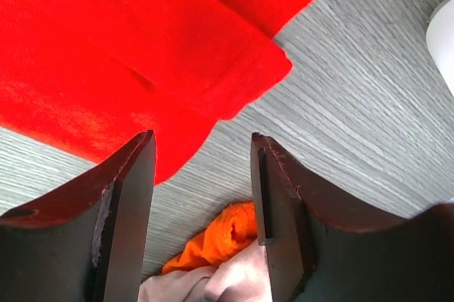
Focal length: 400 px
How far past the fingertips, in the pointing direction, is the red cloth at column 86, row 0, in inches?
1.2 inches
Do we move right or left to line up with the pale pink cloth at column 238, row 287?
right
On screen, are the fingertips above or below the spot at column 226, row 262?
above
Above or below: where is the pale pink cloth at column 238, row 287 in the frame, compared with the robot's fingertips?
below
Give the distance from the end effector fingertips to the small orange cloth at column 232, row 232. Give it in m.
0.097 meters
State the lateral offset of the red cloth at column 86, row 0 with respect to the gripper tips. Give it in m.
left by 0.041 meters
